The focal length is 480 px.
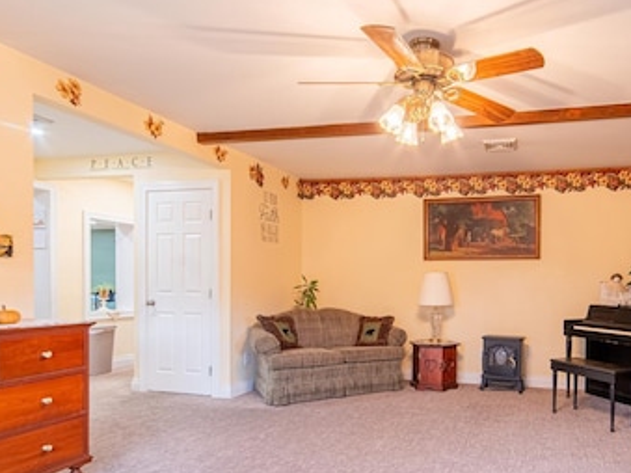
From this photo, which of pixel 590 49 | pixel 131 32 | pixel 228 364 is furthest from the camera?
pixel 228 364

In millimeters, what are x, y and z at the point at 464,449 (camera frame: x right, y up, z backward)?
(1001, -1442, -2983)

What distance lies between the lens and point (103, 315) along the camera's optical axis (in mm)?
6725

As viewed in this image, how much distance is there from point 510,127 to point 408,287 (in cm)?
249

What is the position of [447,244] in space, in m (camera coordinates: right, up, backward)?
(1.55, -0.10, -5.37)

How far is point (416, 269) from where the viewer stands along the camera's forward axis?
555cm

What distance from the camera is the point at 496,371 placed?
472 cm

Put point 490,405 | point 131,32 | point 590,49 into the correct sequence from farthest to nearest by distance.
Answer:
point 490,405, point 131,32, point 590,49

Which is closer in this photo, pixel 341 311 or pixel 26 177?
pixel 26 177

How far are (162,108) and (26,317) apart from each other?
5.63ft

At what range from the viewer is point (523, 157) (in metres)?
4.43

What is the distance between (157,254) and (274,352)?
1.56m

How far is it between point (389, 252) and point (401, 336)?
3.53 feet

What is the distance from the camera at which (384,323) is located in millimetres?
5184

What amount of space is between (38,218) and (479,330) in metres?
5.07

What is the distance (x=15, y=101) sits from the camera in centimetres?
319

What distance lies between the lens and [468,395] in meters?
4.48

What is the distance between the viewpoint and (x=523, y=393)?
175 inches

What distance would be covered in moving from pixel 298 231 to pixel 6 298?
11.2ft

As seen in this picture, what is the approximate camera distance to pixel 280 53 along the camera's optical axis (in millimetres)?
2785

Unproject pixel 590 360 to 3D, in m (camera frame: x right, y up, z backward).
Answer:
(2.54, -1.14, -3.92)

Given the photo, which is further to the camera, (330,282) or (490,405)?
(330,282)
